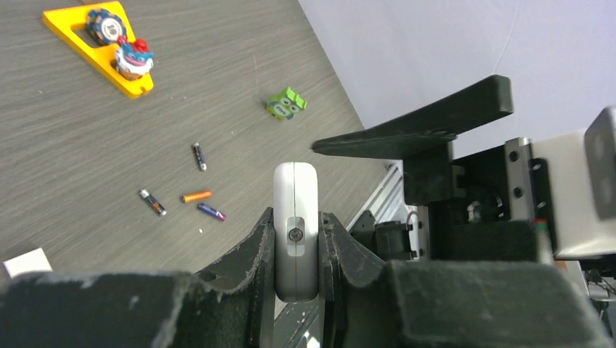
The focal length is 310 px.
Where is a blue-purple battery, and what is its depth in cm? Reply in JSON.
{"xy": [204, 206], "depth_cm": 46.1}
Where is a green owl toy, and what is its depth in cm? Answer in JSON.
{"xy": [285, 103], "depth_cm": 56.8}
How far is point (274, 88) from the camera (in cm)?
63.0
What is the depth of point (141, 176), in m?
0.42
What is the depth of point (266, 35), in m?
0.65
